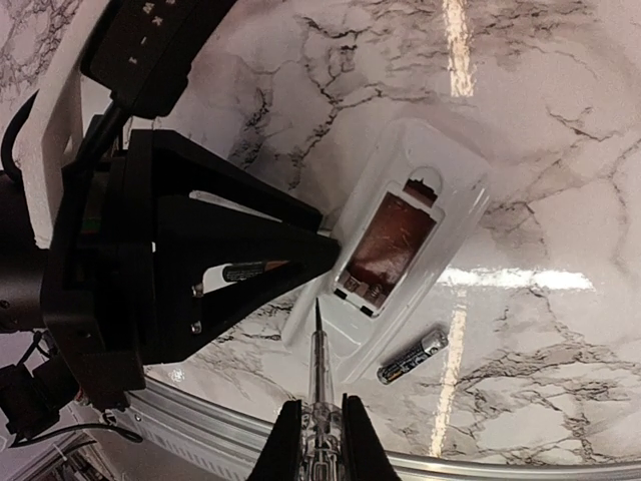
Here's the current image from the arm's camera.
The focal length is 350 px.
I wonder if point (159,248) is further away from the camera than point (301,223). Nope
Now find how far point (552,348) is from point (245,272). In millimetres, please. 163 millimetres
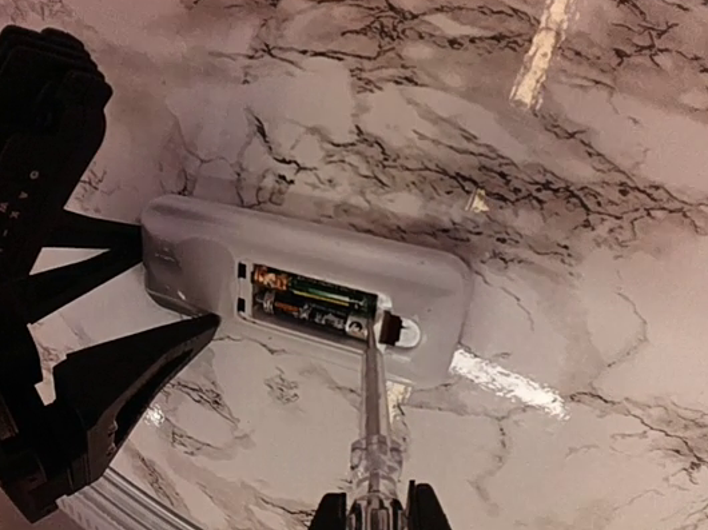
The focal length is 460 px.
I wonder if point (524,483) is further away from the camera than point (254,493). Nope
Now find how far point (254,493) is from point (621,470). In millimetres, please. 183 millimetres
